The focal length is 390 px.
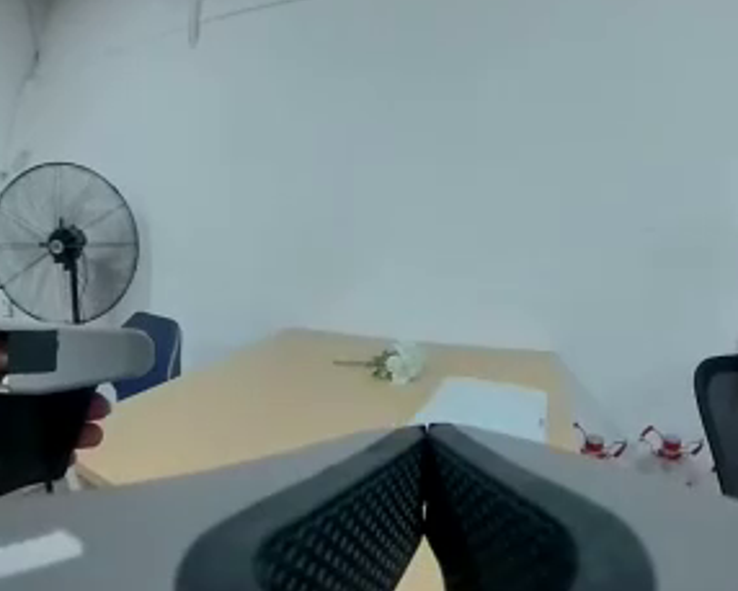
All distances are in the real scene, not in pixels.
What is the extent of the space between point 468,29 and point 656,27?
0.786 metres

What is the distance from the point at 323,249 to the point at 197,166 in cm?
86.1

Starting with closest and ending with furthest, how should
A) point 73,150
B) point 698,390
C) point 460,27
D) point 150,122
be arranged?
point 698,390 → point 460,27 → point 150,122 → point 73,150

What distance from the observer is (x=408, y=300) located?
1.566 metres

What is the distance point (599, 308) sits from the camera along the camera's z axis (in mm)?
1297

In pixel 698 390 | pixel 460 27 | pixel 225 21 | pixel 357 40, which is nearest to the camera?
pixel 698 390

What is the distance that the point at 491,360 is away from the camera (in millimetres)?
1330

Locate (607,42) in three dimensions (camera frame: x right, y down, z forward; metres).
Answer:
(0.916, -0.976, 1.144)

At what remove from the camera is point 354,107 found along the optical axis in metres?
1.549

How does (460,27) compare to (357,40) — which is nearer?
(460,27)

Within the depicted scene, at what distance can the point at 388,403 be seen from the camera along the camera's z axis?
3.343ft

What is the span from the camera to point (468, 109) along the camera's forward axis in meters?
1.381

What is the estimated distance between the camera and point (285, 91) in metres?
1.662

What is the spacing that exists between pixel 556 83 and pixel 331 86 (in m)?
0.959

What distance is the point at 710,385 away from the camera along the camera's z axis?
2.412 ft

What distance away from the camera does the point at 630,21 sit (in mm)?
1092

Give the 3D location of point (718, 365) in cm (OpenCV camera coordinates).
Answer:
(83.7, 20.2, 73.4)

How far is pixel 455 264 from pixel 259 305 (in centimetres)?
93.7

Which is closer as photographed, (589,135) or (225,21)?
(589,135)

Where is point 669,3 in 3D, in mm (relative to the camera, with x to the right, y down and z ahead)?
(1190, -1155, 1015)

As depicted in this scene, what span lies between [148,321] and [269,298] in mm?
539

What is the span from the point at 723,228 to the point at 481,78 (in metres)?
1.123

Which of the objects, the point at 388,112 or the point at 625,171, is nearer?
the point at 625,171
